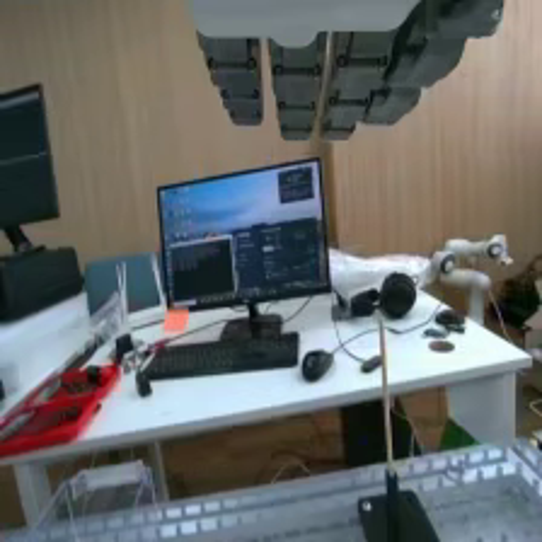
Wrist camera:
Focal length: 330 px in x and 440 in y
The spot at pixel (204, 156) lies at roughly 2638 millimetres from the camera.
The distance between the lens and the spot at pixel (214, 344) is 1010 millimetres.
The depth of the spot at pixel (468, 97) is 2497 millimetres.
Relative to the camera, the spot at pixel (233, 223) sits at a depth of 1070 millimetres.
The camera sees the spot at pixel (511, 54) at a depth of 2468 millimetres.
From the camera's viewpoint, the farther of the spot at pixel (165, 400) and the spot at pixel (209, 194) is the spot at pixel (209, 194).
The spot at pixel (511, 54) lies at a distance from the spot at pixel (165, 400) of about 3013 millimetres.
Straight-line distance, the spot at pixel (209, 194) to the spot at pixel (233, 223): 107 millimetres.
